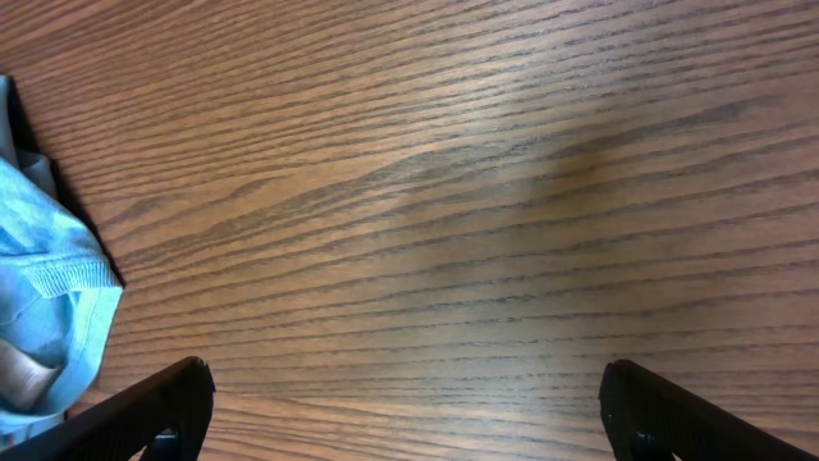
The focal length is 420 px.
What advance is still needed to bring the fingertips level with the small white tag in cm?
12.4 centimetres.

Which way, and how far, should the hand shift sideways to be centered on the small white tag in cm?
Left 24.0 centimetres.

